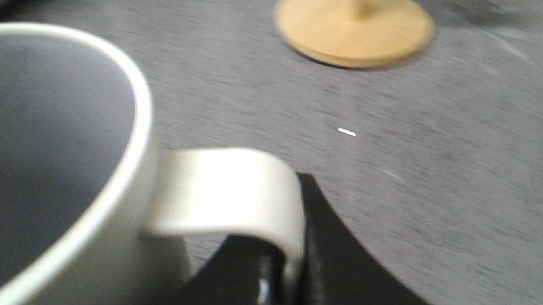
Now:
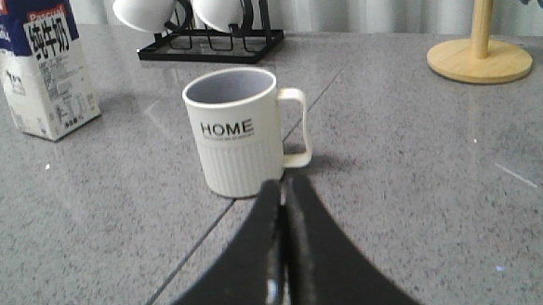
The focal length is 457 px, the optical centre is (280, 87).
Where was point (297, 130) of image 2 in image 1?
hidden
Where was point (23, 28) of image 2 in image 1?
out of view
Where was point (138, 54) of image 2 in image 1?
out of view
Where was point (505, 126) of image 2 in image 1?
[405, 166]
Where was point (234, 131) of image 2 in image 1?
out of view
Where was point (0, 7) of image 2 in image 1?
out of view
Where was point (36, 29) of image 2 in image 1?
out of view
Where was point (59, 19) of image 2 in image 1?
out of view
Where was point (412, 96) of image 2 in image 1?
[254, 98]
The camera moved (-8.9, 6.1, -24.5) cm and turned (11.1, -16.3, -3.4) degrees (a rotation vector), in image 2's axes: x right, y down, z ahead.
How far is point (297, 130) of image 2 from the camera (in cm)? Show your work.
In image 1: hidden, so can't triangulate
Depth ≈ 50.8 cm
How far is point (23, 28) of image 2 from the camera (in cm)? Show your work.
In image 1: out of view, so can't triangulate
Depth ≈ 49.4 cm
